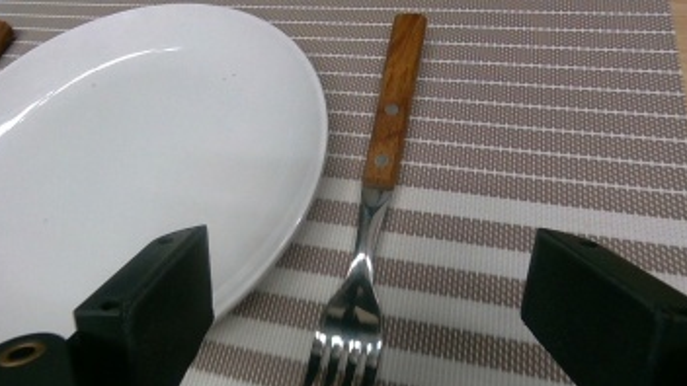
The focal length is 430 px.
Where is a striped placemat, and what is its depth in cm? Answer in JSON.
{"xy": [551, 143], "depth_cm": 17.9}
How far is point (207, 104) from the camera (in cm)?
21.5
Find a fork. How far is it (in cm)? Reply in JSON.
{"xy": [348, 346], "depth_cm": 15.2}
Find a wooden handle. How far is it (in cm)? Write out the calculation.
Position in the image: (385, 153)
Edges: (379, 98), (410, 103)
Apparent span = √((410 - 379)² + (103 - 98)²) = 31 px
Physical span ≈ 1.4 cm
Distance = focal length × physical span / apparent span = 430 × 1.4 / 31 = 19.4 cm
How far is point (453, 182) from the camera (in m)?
0.178
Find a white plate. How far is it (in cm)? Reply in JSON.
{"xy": [143, 133], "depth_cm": 21.2}
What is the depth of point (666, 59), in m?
0.190
